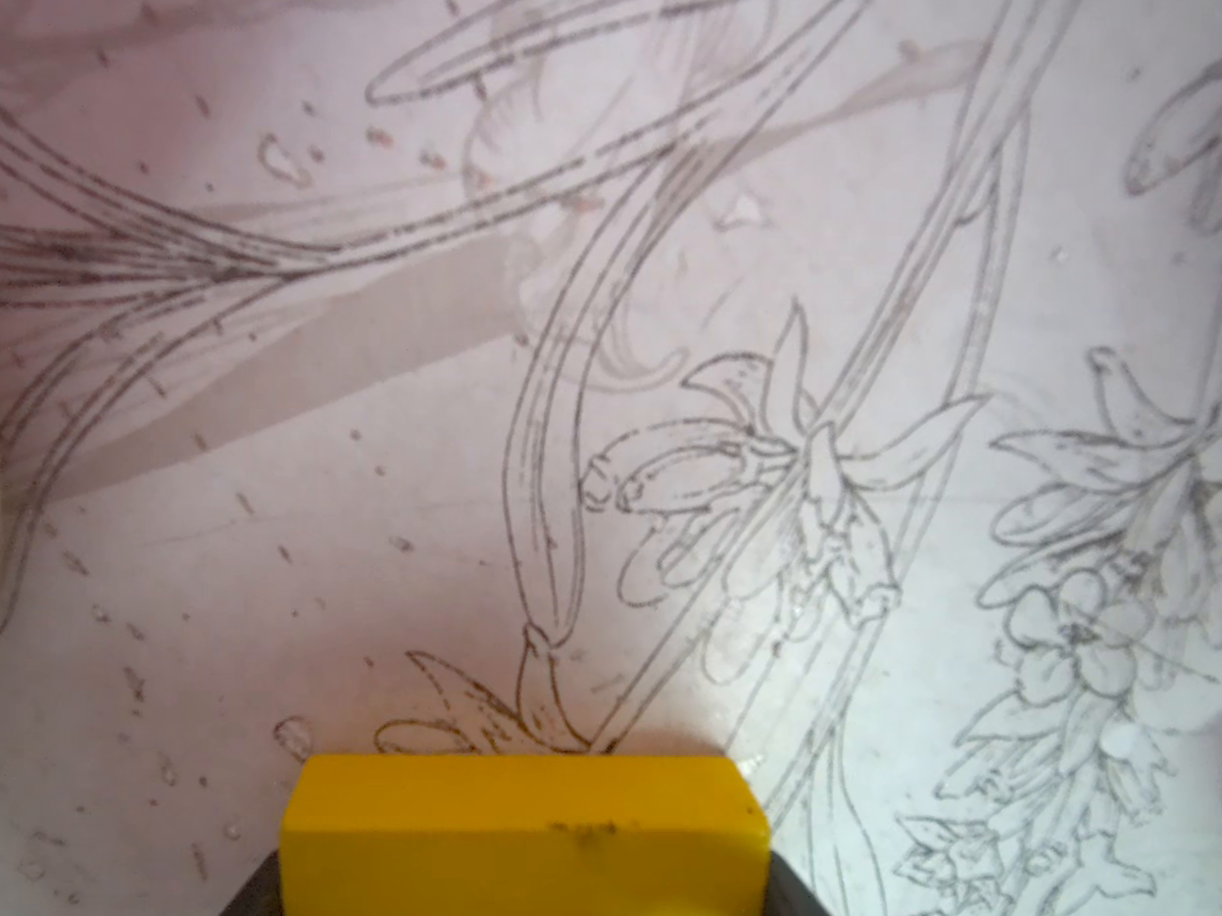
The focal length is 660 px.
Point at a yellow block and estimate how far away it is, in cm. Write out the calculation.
Position in the image: (502, 891)
Opposite edges: (282, 893), (762, 893)
Span in the image = 762 - 282 = 480 px
Real span: about 6.0 cm
Depth = focal length * real span / span in the image = 660 * 6.0 / 480 = 8.2 cm
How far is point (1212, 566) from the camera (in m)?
0.093
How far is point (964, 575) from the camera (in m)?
0.092
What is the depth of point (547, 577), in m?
0.089
